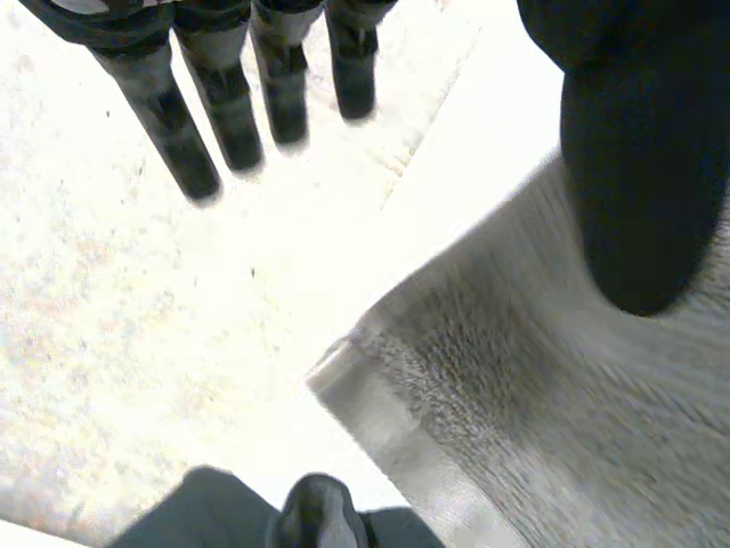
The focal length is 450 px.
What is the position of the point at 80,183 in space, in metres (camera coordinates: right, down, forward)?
(-0.306, -0.101, 0.475)

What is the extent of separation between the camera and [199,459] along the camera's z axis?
1.760 feet

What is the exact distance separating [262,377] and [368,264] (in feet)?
0.642

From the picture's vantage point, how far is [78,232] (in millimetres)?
479

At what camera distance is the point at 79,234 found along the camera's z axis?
1.571 feet

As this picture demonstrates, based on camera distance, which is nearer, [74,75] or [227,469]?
[74,75]

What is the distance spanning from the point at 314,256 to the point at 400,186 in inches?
5.40

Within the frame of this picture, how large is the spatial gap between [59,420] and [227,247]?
0.264 meters

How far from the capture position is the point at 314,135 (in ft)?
1.771

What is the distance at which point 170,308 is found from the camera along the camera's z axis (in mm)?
512

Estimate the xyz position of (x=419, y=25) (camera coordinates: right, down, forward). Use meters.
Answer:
(0.067, -0.320, 0.564)

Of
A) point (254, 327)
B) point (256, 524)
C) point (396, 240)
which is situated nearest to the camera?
point (256, 524)

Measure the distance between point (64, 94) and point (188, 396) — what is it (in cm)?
35.4

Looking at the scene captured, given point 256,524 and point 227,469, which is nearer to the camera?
point 256,524

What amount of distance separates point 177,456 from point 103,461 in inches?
3.11

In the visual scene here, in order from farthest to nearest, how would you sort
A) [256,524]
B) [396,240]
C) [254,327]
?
[254,327] → [396,240] → [256,524]

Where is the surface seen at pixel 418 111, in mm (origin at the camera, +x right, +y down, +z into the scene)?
(67, -214, 574)

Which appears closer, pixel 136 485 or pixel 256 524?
pixel 256 524

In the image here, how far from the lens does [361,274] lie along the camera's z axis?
1.650 ft

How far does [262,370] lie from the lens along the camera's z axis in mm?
548

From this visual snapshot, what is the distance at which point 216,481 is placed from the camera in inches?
8.97

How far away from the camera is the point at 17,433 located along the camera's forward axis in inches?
18.91

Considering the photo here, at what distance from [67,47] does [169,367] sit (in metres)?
0.357
